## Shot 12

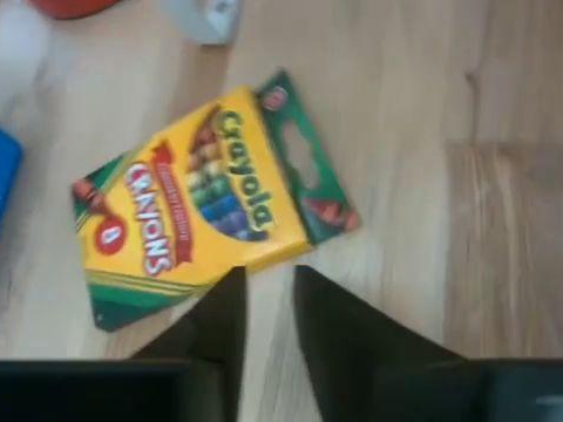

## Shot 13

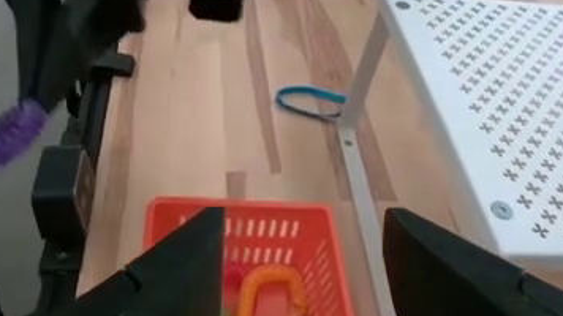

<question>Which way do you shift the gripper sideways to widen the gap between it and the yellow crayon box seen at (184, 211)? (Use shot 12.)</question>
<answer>right</answer>
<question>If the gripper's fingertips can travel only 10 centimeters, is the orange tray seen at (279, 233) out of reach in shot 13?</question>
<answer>yes</answer>
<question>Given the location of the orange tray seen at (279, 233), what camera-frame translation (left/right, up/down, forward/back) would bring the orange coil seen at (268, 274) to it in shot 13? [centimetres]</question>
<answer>right 0.7 / up 2.6 / back 0.2</answer>
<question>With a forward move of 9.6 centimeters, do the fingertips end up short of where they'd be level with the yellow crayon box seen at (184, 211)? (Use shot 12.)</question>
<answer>no</answer>
